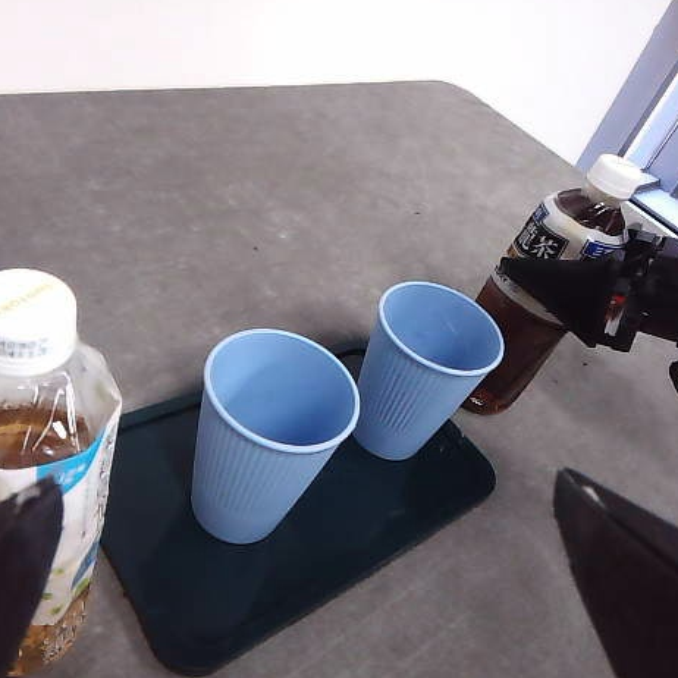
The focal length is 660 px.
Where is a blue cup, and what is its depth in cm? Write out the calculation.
Pixel: (435, 345)
Edges: (373, 332), (457, 408)
Size in the image = sqrt((457 - 373)^2 + (408 - 332)^2) = 113 px
Real size ≈ 7.3 cm
Depth = focal length * real size / size in the image = 660 * 7.3 / 113 = 42.6 cm
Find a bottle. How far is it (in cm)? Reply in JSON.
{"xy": [21, 401], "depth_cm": 20.5}
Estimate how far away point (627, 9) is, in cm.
130.3
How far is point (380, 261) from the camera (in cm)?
66.7
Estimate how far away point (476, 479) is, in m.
0.486
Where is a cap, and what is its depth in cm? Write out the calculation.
Pixel: (21, 332)
Edges: (19, 269), (19, 376)
Size in the image = 376 - 269 = 107 px
Real size ≈ 3.2 cm
Depth = focal length * real size / size in the image = 660 * 3.2 / 107 = 19.7 cm
